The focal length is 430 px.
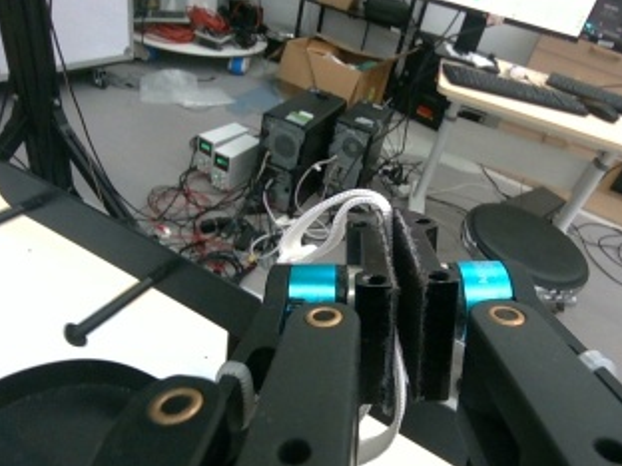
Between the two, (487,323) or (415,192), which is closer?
(487,323)

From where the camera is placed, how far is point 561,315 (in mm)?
1526

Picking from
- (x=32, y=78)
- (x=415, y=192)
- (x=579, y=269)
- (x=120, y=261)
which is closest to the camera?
(x=120, y=261)

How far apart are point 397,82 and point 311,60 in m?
0.557

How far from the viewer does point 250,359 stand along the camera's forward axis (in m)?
0.071

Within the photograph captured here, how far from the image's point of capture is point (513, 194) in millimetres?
2214

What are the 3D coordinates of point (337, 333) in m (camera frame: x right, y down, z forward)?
(0.004, 0.015, 0.066)

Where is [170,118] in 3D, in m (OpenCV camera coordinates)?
(-0.702, -0.578, 2.232)

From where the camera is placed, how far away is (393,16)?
261.9 centimetres

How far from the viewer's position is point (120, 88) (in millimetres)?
2381

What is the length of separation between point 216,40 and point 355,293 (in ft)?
9.298

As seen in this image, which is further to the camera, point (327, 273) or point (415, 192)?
point (415, 192)

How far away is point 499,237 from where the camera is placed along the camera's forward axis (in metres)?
0.990

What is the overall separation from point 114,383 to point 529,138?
1.713m

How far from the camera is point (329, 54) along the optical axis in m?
2.575

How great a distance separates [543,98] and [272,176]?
37.64 inches

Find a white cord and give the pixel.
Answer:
(329, 220)

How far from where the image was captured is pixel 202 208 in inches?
65.53
